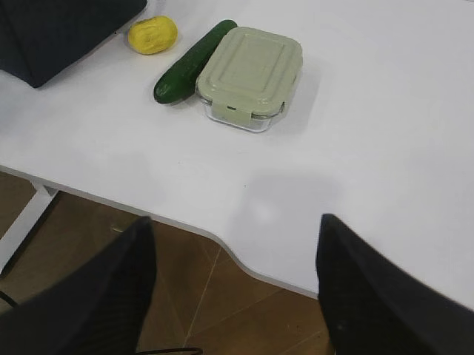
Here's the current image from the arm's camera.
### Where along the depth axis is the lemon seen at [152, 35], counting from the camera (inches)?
Around 19.3 in

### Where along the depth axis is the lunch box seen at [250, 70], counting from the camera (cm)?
Around 41.9 cm

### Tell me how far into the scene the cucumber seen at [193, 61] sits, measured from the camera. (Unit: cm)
Around 46.0 cm

